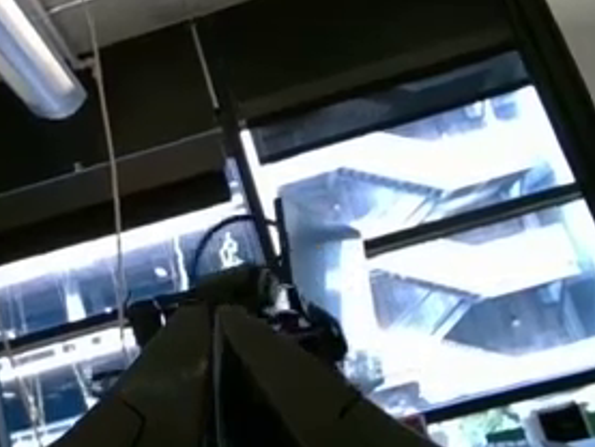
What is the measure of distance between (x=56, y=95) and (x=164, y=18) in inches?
34.38

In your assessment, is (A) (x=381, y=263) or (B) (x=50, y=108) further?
(A) (x=381, y=263)

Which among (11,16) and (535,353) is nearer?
(11,16)

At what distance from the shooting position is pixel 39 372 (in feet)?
10.168

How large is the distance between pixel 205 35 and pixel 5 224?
1.287m

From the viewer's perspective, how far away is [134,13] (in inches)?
116.72

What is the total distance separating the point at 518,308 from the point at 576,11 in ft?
4.076

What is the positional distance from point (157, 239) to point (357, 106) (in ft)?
3.639

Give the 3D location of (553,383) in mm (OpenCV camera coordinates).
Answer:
(1042, 672, 3207)

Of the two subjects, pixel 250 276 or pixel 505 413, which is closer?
pixel 250 276

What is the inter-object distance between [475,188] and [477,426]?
1034 millimetres

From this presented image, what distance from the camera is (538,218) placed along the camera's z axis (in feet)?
10.988

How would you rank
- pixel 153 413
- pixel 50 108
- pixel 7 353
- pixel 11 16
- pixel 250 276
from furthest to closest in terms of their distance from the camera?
pixel 7 353 > pixel 50 108 > pixel 11 16 > pixel 250 276 > pixel 153 413

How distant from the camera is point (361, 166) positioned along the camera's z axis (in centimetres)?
331.5

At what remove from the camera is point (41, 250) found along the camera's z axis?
316.4 centimetres

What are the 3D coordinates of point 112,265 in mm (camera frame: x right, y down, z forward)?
(-868, 198, 3183)

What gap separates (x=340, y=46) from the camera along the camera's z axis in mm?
3255

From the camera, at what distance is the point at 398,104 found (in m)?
3.341

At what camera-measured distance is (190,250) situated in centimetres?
322.4

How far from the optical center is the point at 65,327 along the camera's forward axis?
3.122m

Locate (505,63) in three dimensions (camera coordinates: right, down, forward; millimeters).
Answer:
(911, -724, 3381)

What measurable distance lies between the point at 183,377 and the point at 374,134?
330.5 centimetres

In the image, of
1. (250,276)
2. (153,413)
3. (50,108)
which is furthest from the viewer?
(50,108)
